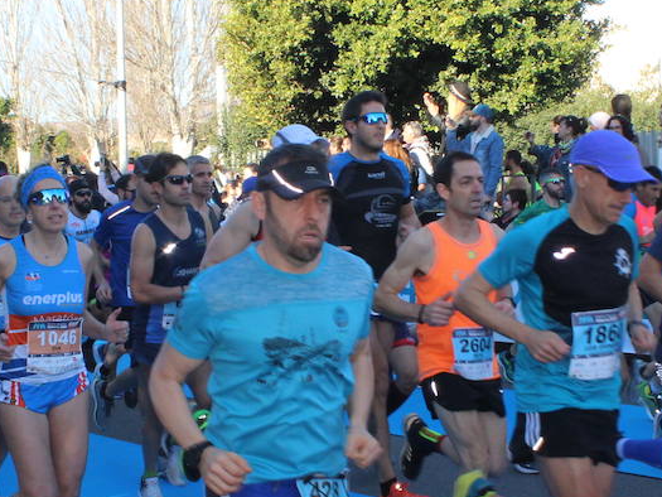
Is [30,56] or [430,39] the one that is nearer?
[430,39]

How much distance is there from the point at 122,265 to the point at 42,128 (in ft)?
130

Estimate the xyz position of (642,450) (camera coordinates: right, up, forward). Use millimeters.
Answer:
(1400, -909, 5936)

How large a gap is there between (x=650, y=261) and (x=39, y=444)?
282 centimetres

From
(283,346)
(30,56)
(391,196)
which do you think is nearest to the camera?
(283,346)

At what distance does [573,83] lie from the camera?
79.9 ft

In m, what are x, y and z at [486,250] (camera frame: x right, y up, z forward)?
(0.76, -0.01, 6.51)

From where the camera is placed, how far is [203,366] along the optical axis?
8045 millimetres

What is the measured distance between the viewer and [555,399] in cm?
472

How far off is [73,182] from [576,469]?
40.0 feet

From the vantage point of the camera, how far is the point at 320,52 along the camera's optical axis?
81.6 ft

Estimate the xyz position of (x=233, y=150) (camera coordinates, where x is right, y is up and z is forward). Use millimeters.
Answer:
(-2745, 2770, 37583)

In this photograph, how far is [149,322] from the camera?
7996 mm

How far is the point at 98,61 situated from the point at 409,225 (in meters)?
33.8

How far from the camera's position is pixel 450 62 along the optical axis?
23.9m

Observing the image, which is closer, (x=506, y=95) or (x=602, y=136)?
(x=602, y=136)

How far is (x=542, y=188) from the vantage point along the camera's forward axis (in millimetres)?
13627

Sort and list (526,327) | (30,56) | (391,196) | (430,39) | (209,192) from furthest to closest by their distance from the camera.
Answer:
1. (30,56)
2. (430,39)
3. (209,192)
4. (391,196)
5. (526,327)

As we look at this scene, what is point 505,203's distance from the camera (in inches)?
515

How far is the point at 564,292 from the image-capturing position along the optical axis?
489cm

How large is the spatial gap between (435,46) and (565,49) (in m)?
2.32

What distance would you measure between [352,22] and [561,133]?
33.8 feet
